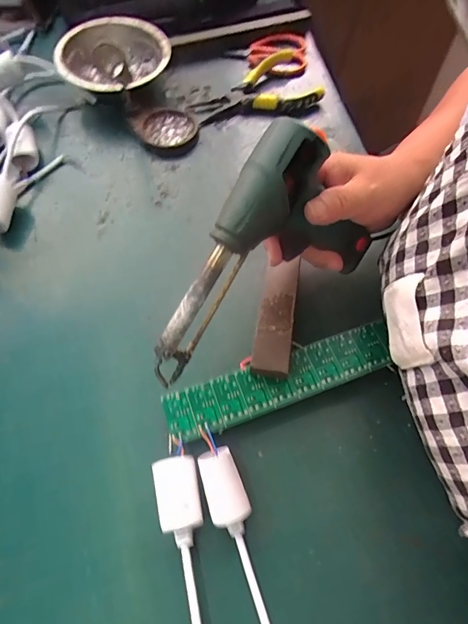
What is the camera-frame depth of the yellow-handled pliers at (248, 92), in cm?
46.9
